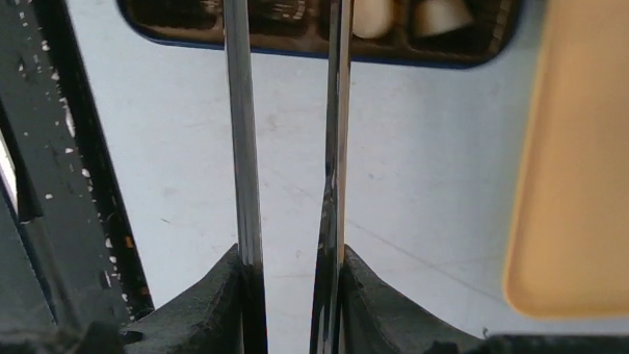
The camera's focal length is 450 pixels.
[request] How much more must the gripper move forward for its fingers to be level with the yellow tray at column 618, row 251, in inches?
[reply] 3.3
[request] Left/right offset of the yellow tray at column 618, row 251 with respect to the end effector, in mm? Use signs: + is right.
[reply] +226
